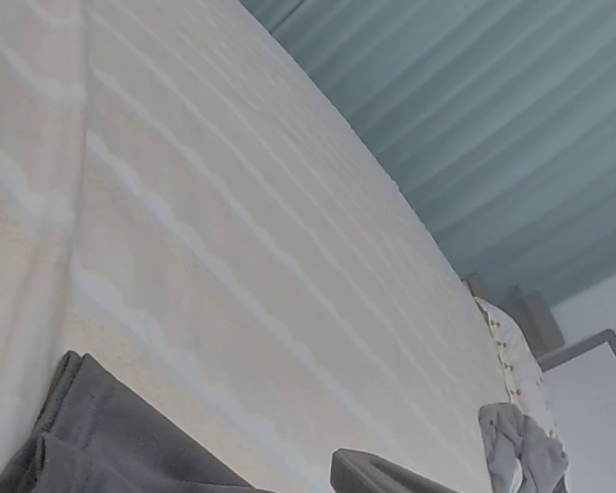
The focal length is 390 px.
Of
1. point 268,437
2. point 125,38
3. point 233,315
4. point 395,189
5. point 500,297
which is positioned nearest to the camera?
point 268,437

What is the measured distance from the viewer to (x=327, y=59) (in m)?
1.38

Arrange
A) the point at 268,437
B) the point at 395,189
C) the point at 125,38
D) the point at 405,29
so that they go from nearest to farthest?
the point at 268,437, the point at 125,38, the point at 395,189, the point at 405,29

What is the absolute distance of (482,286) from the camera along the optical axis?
182.9 cm

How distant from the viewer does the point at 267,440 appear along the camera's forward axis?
20.3 centimetres

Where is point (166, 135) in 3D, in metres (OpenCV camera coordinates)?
(-0.101, -0.085, 0.277)

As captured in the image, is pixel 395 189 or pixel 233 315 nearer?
pixel 233 315

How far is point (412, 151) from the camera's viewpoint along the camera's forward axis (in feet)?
5.05

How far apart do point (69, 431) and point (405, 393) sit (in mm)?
369

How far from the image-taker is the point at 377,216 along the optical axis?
2.429ft

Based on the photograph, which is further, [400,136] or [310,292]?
[400,136]

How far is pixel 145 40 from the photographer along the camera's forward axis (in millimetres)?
348

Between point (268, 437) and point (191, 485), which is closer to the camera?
point (191, 485)

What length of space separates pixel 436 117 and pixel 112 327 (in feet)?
5.01

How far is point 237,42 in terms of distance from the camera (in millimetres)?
679

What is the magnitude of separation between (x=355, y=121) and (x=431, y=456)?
127.1cm

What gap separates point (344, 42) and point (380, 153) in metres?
0.42

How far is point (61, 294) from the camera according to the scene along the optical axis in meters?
0.13

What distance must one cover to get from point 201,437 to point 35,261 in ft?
0.36

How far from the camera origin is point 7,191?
5.31 inches

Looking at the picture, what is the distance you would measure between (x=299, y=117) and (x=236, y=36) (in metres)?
0.21

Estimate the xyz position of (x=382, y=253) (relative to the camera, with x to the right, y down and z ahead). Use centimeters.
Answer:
(11.2, 1.0, 61.8)

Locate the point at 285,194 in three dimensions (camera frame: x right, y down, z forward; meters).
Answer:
(-0.021, -0.052, 0.409)
